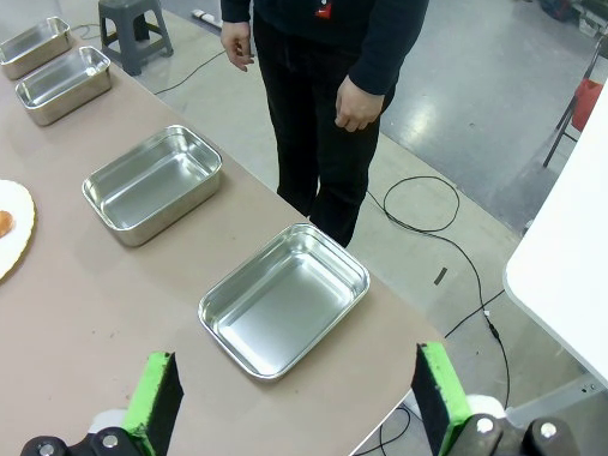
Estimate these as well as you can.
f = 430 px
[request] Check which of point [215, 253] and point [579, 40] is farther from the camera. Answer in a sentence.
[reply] That would be point [579, 40].
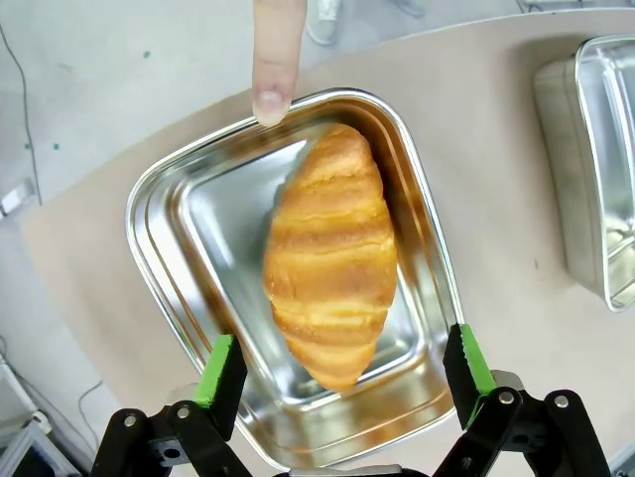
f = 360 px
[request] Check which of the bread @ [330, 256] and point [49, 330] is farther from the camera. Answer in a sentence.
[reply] That would be point [49, 330].
